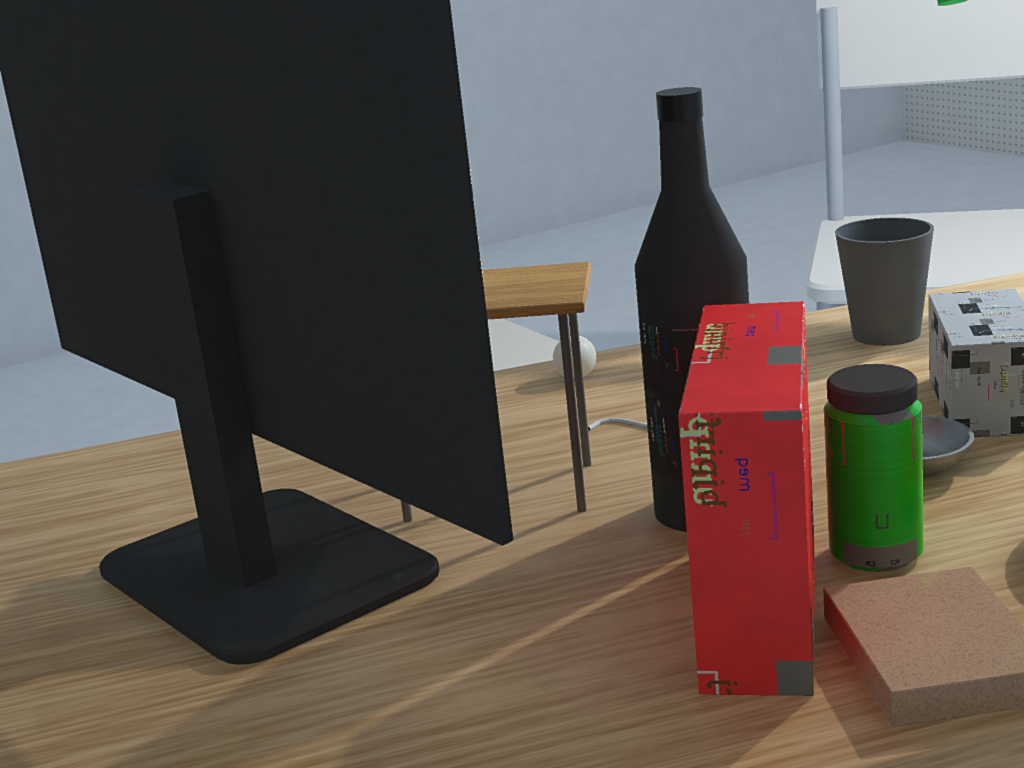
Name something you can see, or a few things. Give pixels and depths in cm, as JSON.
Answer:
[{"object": "box", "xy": [750, 500], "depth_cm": 79.2}]

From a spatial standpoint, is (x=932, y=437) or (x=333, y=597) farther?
(x=932, y=437)

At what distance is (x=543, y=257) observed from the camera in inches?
169.88

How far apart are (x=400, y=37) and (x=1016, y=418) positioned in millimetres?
627

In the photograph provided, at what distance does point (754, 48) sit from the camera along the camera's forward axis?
4.861 meters

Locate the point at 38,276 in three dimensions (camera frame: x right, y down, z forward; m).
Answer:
(-1.229, -0.279, 3.844)

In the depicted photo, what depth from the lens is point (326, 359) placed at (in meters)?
0.878

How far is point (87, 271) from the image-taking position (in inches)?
44.51

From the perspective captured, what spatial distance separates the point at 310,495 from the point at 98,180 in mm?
284

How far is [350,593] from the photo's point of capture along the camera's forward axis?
982mm

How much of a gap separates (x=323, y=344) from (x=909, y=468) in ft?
1.220

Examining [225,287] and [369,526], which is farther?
[369,526]

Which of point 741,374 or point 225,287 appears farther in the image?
point 225,287

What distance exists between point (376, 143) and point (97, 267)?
1.385 feet

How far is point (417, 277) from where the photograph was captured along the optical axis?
775 mm

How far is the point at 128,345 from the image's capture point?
1.111m

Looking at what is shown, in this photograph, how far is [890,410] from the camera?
2.992 feet

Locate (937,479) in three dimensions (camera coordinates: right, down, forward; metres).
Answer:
(0.309, 0.069, 1.074)
